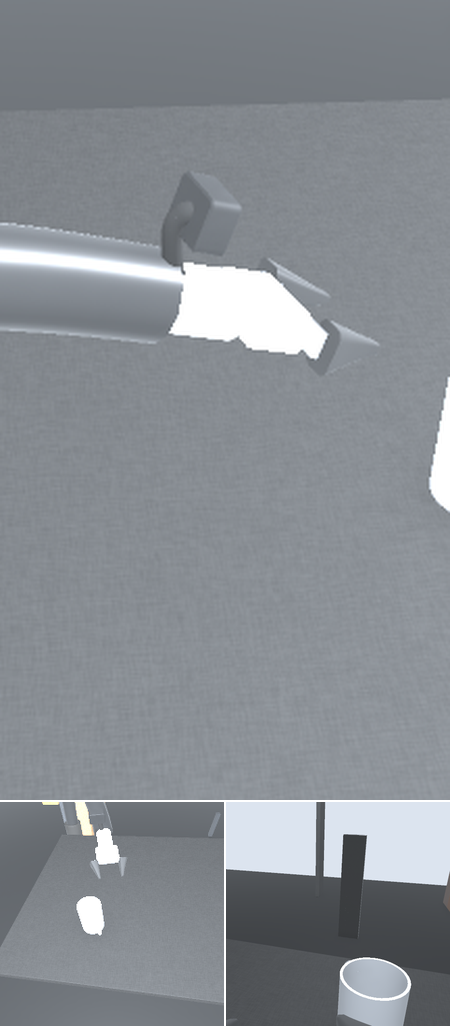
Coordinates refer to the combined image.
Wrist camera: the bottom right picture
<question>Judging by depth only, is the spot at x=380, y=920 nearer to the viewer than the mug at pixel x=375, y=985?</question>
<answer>No</answer>
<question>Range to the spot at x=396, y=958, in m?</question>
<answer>1.90 metres</answer>
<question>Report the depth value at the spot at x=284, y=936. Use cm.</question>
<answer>217 centimetres</answer>
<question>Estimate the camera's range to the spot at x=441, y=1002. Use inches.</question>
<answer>15 inches</answer>
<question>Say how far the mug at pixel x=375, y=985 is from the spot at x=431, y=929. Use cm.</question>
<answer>240 centimetres</answer>
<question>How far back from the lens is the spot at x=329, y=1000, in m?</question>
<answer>0.36 metres</answer>
